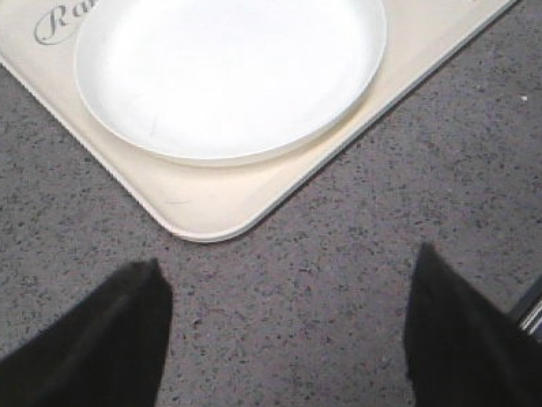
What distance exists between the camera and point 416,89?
37.5 centimetres

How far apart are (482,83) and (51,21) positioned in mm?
279

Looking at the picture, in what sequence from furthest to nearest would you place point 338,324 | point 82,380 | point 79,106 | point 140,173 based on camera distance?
point 79,106 → point 140,173 → point 338,324 → point 82,380

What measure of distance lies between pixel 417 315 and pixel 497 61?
0.296m

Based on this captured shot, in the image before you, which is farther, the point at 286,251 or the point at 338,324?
the point at 286,251

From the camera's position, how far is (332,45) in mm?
393

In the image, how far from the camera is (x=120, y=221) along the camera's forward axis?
1.157 feet

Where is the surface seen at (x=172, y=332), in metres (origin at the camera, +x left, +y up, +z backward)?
(0.046, -0.060, -0.316)

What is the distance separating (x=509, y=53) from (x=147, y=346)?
33.0 cm

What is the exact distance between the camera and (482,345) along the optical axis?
0.298 ft

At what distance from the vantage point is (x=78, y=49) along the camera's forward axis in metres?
0.395

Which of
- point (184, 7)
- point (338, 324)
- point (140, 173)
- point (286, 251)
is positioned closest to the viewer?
point (338, 324)

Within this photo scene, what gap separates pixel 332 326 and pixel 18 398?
24.1 cm

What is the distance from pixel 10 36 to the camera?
17.23 inches

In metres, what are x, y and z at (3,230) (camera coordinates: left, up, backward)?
(0.141, -0.014, -0.359)

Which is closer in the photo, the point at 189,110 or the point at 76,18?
the point at 189,110

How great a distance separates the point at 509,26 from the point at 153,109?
217 mm

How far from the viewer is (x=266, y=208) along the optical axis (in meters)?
0.332

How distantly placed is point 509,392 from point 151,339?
2.28 inches

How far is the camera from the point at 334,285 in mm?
319

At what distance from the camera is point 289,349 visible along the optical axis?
1.002 feet

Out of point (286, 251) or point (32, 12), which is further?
point (32, 12)

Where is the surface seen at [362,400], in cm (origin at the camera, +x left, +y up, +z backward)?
(-3.9, -8.3, -29.0)
